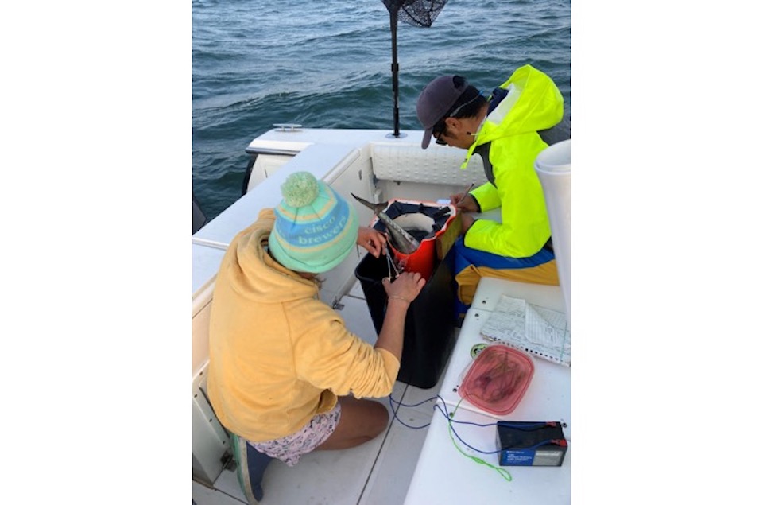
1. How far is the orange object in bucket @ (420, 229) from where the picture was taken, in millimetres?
Estimated at 1654 mm.
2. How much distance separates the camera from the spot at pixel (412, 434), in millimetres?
I'd say 1642 mm.
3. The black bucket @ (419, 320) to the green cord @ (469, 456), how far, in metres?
0.486 m
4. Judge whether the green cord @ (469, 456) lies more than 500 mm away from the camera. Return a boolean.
true
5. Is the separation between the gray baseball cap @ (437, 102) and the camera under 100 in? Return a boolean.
true
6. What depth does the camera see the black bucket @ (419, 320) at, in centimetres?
It's roughly 155.9 cm from the lens.
